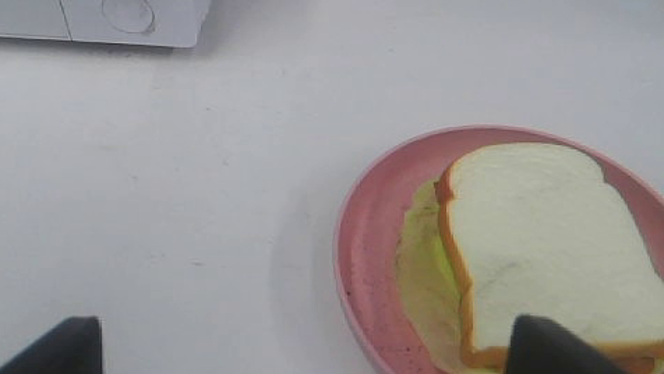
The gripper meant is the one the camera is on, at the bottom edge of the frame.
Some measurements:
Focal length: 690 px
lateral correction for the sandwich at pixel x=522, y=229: right
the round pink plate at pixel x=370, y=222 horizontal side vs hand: right
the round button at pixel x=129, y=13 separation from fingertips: 42 centimeters
